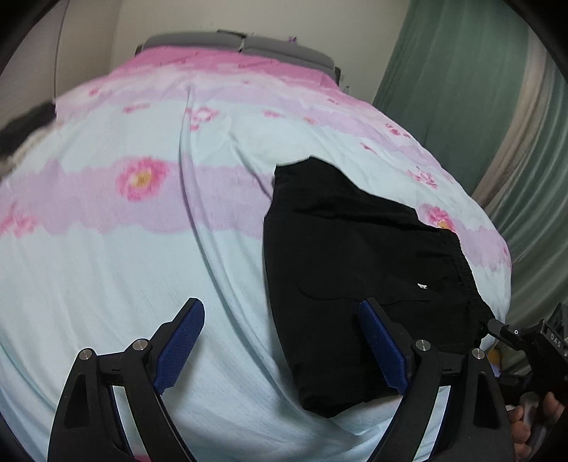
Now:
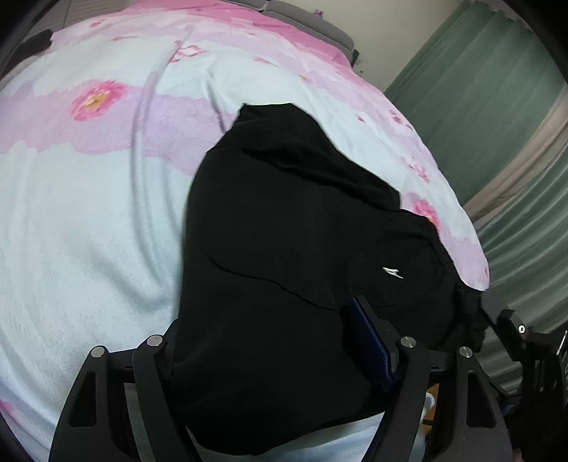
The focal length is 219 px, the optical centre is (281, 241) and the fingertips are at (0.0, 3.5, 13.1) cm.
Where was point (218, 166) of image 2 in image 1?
[279, 229]
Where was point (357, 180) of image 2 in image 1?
[384, 210]
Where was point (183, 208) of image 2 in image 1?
[263, 269]
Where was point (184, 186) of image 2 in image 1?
[258, 249]
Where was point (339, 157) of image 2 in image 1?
[364, 196]
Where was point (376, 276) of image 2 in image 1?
[416, 287]
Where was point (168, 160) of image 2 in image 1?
[238, 229]
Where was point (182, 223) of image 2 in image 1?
[265, 281]
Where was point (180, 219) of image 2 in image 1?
[262, 278]
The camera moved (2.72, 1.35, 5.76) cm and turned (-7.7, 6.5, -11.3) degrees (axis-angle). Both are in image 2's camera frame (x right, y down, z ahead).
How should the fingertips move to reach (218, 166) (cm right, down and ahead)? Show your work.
In image 1: (279, 229)
Lens distortion: too large to triangulate
Estimated depth ≈ 15.7 cm
Right of the camera ≈ -4.8 cm
Down from the camera ≈ -5.7 cm
From the fingertips = (right, down, depth) - fingertips = (-4.8, -5.7, 15.7) - (0.0, 3.5, 13.1) = (-4.8, -9.2, 2.6) cm
Between the fingers? no
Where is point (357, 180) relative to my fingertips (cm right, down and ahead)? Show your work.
In image 1: (384, 210)
Lens distortion: too large to triangulate
Estimated depth ≈ 21.3 cm
Right of the camera ≈ 8.0 cm
Down from the camera ≈ -6.4 cm
From the fingertips = (right, down, depth) - fingertips = (8.0, -6.4, 21.3) - (0.0, 3.5, 13.1) = (8.0, -9.9, 8.2) cm
Between the fingers? no
